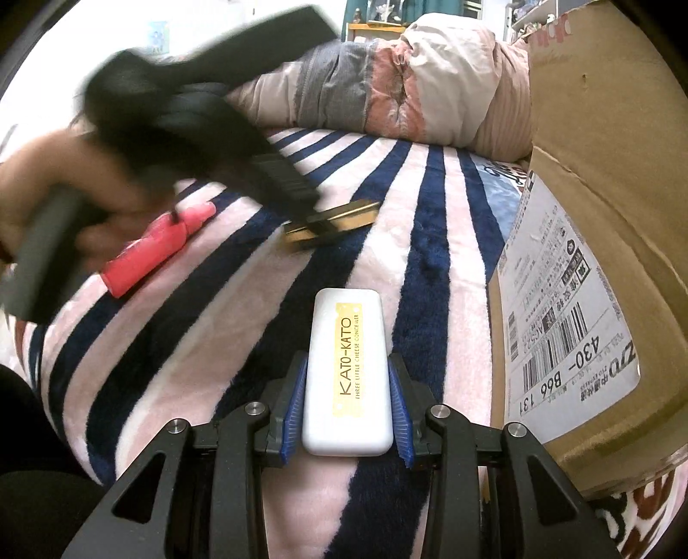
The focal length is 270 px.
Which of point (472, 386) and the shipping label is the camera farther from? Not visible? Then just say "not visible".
point (472, 386)
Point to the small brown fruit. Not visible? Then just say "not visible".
not visible
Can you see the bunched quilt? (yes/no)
Yes.
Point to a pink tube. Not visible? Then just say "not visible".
(159, 247)
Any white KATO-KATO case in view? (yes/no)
Yes.
